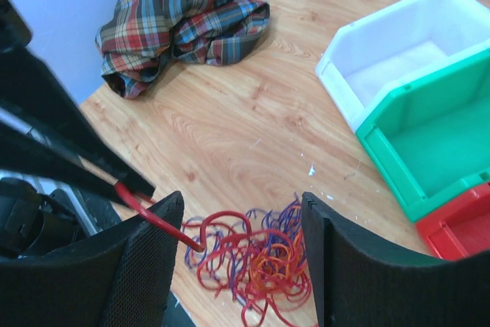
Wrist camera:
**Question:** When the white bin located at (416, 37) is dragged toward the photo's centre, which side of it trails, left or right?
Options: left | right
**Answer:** right

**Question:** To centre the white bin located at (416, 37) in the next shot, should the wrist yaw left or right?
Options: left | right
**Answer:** right

